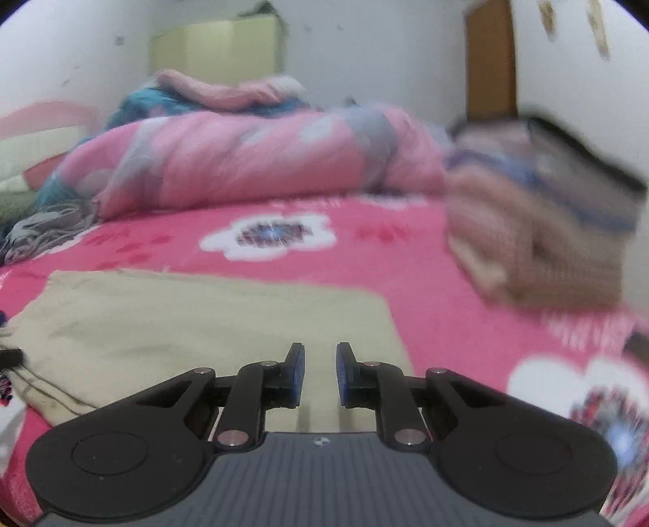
What is the true 3D distance from pixel (209, 299) to pixel (525, 326) in cm?
Answer: Approx. 34.3 centimetres
Which one's further back, pixel (573, 333) or pixel (453, 423)?
Answer: Pixel (573, 333)
Tell me which of pixel (240, 478) and pixel (209, 299) sits nearer to the lens.
Answer: Pixel (240, 478)
Measure pixel (188, 319) to pixel (482, 120), straight line. I need it in cm.
Answer: Approx. 43.9 centimetres
How far does pixel (525, 326) lie from the point of view of this shot in cm?
Answer: Approx. 28.2 centimetres
Is the camera more than 60 centimetres away from pixel (188, 319)? Answer yes or no.
Answer: No
